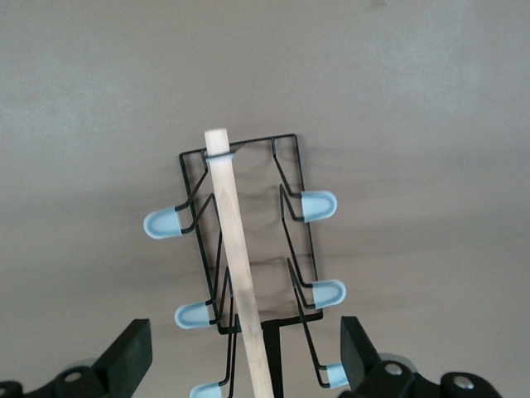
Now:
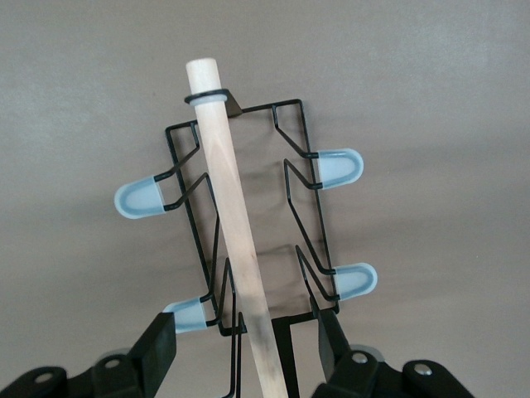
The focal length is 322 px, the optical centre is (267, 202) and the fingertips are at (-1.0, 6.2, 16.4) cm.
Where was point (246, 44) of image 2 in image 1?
[251, 85]
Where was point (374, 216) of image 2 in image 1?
[356, 236]
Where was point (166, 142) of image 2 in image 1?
[179, 165]
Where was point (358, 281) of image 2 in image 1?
[331, 294]
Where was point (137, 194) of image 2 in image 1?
[160, 220]
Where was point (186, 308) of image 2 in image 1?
[194, 309]
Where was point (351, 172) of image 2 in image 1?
[327, 209]
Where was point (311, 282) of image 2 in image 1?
[297, 291]
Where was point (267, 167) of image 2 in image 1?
[265, 190]
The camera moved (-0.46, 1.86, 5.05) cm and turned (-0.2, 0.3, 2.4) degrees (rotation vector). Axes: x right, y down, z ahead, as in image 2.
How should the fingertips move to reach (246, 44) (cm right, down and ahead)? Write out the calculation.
In image 1: (251, 85)
Lens distortion: small
Without the rotation = (251, 85) rotated by (0.2, -0.3, -2.4) degrees = (244, 84)
Parallax in y = 84 - 44 = 40 px
Pixels from centre = 84 - 202 = -118 px
Depth = (focal length * move down - pixels from centre * move ahead) / parallax = (322 * 1.86 - (-118) * 5.05) / 40 = (598.92 - (-595.9)) / 40 = 1194.82 / 40 = 29.9 cm
Right of the camera = (x - centre x) * depth / focal length = (246 - 267) * 29.9 / 322 = -1.9 cm
Down from the camera = (y - centre y) * depth / focal length = (44 - 202) * 29.9 / 322 = -14.7 cm
Offset = (right, down, depth) - fingertips = (-1.9, -14.7, 29.9) - (-1.0, 6.2, 16.4) = (-0.9, -20.9, 13.5) cm
Between the fingers? no
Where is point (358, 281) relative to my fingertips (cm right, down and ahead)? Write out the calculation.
In image 1: (331, 294)
Lens distortion: small
Without the rotation = (331, 294) rotated by (0.2, -0.3, -2.4) degrees = (333, 290)
Parallax in x = 333 - 358 = -25 px
Pixels from centre = 333 - 267 = 66 px
Depth = (focal length * move right - pixels from centre * move ahead) / parallax = (322 * (-0.46) - 66 * 5.05) / (-25) = (-148.12 - 333.3) / (-25) = -481.42 / (-25) = 19.3 cm
Right of the camera = (x - centre x) * depth / focal length = (358 - 267) * 19.3 / 322 = 5.5 cm
Down from the camera = (y - centre y) * depth / focal length = (281 - 202) * 19.3 / 322 = 4.7 cm
Offset = (right, down, depth) - fingertips = (5.5, 4.7, 19.3) - (-1.0, 6.2, 16.4) = (6.5, -1.5, 2.9) cm
Between the fingers? no
